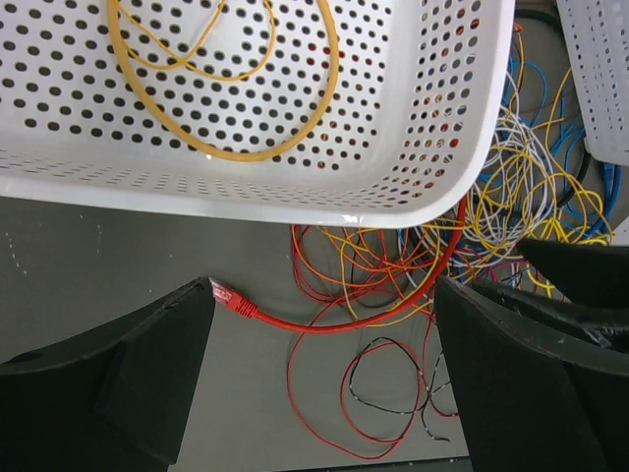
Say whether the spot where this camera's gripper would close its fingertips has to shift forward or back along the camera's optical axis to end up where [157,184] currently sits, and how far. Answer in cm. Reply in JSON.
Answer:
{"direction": "forward", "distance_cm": 6.5}

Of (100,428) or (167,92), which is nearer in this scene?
(100,428)

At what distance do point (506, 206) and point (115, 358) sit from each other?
377 millimetres

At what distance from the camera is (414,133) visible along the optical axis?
0.302 metres

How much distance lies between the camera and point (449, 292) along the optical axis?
5.16 inches

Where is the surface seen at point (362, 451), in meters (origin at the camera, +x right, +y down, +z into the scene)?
(0.041, 0.205, 0.363)

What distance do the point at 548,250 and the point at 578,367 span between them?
0.283 meters

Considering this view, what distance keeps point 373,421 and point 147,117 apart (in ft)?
1.062

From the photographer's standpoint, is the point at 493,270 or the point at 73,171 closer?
the point at 73,171

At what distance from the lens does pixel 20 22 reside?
0.225 metres

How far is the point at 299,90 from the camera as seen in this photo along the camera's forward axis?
0.286 meters

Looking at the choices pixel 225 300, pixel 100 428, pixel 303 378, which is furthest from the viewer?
pixel 303 378

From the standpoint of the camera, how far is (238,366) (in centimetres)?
30.7

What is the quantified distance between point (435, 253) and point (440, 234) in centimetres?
1.8

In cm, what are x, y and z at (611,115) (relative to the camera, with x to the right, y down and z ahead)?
(27.7, -11.5, 36.0)

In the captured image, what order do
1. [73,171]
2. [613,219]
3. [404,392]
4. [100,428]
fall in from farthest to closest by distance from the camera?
[613,219], [404,392], [73,171], [100,428]

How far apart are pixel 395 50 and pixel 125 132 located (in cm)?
21.4

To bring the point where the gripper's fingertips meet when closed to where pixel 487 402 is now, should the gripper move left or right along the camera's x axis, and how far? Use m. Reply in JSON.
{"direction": "right", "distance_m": 0.043}

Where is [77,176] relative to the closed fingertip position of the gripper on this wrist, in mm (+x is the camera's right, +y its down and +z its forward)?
(-124, -50, 45)

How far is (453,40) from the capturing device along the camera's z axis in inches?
10.80

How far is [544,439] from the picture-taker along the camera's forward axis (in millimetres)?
74

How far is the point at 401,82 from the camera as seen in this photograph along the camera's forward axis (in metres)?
0.311

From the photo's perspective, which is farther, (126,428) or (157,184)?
(157,184)

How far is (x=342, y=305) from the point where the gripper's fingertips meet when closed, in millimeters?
191

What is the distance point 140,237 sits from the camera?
269 mm

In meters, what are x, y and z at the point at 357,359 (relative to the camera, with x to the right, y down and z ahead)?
(0.034, 0.111, 0.348)

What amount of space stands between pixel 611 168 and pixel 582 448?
1.571ft
